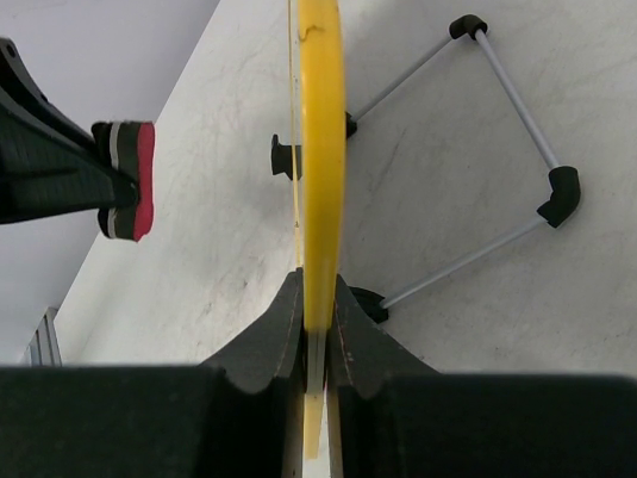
Prompt: Is it the case that the spot at pixel (x=167, y=163) is closer to the camera than the spot at pixel (x=354, y=242)? Yes or no?
Response: No

Prompt: Is it the case that the spot at pixel (x=509, y=162) is closer to the camera than the spot at pixel (x=357, y=137)? Yes or no?
Response: Yes

Prompt: Is it the case that the spot at pixel (x=393, y=14) is closer to the camera than the spot at pixel (x=617, y=178)? Yes or no?
Response: No

Prompt: Let me check the distance from the spot at pixel (x=357, y=137) to the spot at pixel (x=509, y=162). Roughly is fine.
Response: About 12 centimetres

Prompt: I'd like the distance from the camera to the spot at pixel (x=179, y=347). Roughly is fine.
Response: About 40 centimetres

Prompt: how far away is the spot at pixel (x=167, y=163) from the spot at pixel (x=179, y=347)
Roughly is fine.
Response: About 32 centimetres

Prompt: how far apart the spot at pixel (x=354, y=242) and the spot at pixel (x=617, y=178)
Roughly is fine.
Response: About 14 centimetres

